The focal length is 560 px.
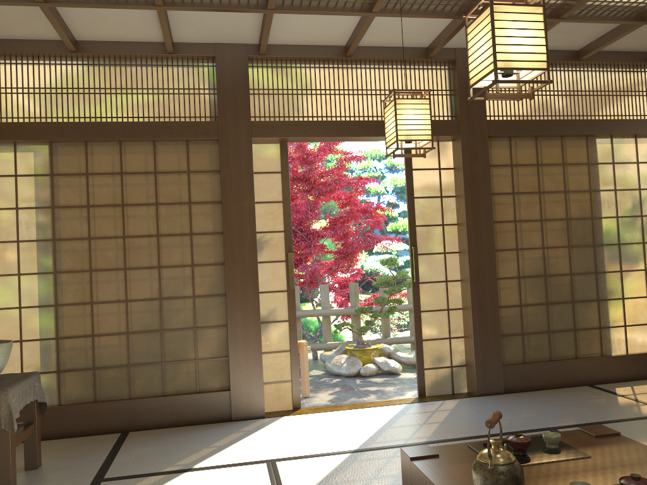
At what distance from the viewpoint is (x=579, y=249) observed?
5.07 m

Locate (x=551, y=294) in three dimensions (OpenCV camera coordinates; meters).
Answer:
(2.04, 0.47, 5.01)

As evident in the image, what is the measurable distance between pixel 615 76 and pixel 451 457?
172 inches

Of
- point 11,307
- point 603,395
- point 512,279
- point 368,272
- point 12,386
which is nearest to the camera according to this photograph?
point 12,386

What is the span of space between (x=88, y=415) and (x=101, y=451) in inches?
21.2

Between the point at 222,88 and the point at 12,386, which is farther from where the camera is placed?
the point at 222,88

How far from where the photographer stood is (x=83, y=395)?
4266mm

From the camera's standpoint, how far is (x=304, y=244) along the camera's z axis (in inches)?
298

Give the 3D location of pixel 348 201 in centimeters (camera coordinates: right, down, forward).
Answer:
(37, -61, 828)

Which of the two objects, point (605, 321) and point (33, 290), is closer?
point (33, 290)

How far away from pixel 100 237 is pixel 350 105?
7.55ft

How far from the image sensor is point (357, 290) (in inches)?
293

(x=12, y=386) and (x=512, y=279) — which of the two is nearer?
(x=12, y=386)

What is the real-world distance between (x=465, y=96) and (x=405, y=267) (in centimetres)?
664

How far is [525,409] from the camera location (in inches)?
167

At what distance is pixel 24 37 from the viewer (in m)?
4.20

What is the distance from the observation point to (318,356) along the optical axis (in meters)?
8.45

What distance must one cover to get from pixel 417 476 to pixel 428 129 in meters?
1.88

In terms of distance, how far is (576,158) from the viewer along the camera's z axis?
16.8ft

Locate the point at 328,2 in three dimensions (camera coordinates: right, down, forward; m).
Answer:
(0.04, -1.62, 3.79)

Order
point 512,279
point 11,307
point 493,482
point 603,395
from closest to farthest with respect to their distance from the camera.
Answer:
point 493,482, point 11,307, point 603,395, point 512,279

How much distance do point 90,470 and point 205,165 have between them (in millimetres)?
2339

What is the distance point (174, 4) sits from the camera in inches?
143
